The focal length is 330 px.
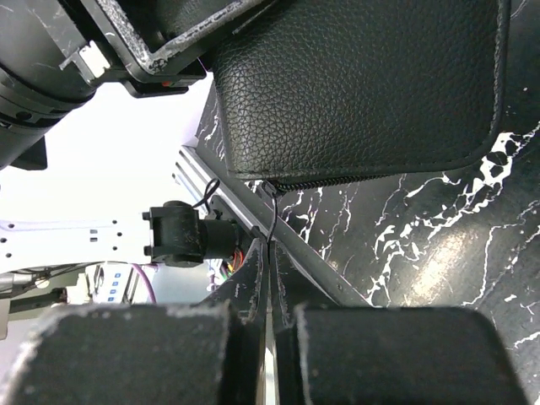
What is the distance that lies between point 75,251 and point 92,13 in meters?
0.361

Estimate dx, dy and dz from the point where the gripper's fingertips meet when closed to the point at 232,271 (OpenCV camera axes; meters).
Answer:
(-0.065, 0.087, 0.392)

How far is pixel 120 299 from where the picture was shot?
99.4 centimetres

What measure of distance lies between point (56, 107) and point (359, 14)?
0.135 m

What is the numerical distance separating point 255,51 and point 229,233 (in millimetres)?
412

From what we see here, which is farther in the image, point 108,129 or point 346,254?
point 108,129

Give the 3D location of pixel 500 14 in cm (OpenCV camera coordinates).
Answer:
(7.2, -6.1, 10.3)

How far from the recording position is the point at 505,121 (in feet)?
0.870

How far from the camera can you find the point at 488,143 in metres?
0.113

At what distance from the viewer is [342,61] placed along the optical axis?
0.115 metres

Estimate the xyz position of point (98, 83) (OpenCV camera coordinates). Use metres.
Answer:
(-0.059, -0.041, 0.111)

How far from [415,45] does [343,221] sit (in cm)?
28.5

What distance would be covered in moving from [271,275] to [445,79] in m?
0.087

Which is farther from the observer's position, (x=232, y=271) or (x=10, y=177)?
(x=10, y=177)

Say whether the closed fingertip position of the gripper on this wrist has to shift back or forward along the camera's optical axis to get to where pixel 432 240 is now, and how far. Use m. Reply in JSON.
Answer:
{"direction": "forward", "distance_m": 0.154}

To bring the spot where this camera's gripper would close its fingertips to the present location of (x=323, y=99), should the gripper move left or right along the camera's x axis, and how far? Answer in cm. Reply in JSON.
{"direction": "right", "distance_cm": 2.0}

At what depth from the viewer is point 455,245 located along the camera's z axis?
0.945 feet

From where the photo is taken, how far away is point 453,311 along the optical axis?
33 mm

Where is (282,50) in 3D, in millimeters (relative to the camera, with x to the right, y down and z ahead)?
(3, -56, 119)

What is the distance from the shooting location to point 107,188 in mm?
714

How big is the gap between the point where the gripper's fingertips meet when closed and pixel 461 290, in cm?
21.6

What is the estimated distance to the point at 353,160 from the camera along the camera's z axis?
0.123 meters

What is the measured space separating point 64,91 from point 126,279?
0.946 meters

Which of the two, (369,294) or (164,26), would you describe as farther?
(369,294)

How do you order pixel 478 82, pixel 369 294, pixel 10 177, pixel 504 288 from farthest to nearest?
pixel 10 177
pixel 369 294
pixel 504 288
pixel 478 82

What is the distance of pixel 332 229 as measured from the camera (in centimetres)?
39.7

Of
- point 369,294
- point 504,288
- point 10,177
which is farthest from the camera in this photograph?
point 10,177
